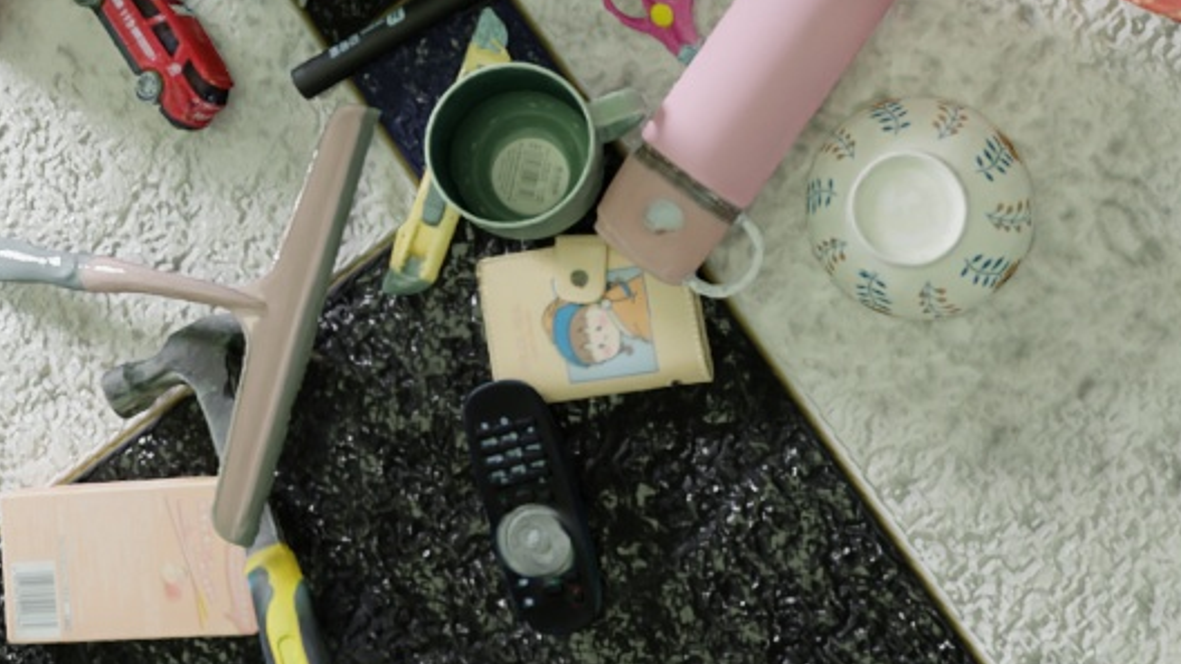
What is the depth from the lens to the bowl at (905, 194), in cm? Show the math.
Edges: (805, 207), (1033, 207)
Real size parallel to the image plane: about 11.2 cm
Size in pixels = 1033 - 805 = 228 px
Focal length: about 2050 px
Depth = focal length * real size / size in pixels = 2050 * 11.2 / 228 = 100.7 cm
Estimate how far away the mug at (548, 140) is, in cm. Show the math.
Edges: (427, 122), (643, 122)
Real size parallel to the image plane: about 11.1 cm
Size in pixels = 643 - 427 = 216 px
Depth = focal length * real size / size in pixels = 2050 * 11.1 / 216 = 105.3 cm
